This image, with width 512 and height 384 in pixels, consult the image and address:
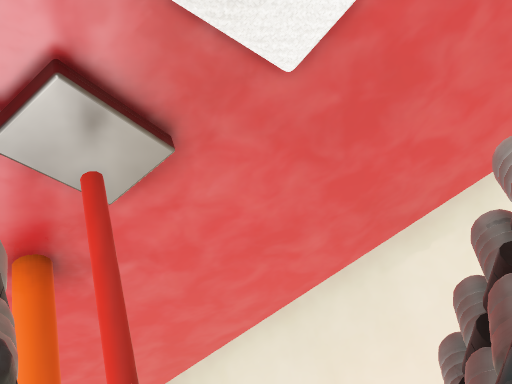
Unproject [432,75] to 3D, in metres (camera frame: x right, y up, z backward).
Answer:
(0.145, 0.095, -0.399)

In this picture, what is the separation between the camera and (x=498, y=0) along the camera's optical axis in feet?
1.188

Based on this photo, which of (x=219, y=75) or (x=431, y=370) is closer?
(x=219, y=75)

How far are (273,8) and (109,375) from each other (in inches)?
8.67

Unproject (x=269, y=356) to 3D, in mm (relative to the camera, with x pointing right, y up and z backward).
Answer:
(23, -277, -820)

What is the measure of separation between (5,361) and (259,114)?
0.971 ft

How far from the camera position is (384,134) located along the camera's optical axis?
1.430 feet

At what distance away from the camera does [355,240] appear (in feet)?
1.846

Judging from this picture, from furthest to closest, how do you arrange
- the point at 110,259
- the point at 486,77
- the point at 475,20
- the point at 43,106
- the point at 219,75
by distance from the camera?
the point at 486,77 → the point at 475,20 → the point at 219,75 → the point at 43,106 → the point at 110,259

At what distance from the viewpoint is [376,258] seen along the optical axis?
0.780 metres

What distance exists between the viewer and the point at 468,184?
0.551 m

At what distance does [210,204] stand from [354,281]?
42.9 centimetres

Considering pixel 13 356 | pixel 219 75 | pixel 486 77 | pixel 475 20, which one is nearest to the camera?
pixel 13 356

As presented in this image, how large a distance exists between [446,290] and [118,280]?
22.58 inches

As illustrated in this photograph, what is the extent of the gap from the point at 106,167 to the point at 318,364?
55.6cm

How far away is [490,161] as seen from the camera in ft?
1.736

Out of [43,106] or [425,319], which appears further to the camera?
[425,319]

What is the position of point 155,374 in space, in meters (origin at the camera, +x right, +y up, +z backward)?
(-0.136, -0.247, -0.660)

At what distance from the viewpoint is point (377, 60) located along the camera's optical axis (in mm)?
368

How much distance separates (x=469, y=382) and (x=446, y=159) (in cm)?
41.4

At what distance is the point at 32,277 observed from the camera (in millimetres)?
389

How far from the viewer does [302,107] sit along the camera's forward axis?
0.379 meters

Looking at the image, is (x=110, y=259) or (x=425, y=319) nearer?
(x=110, y=259)
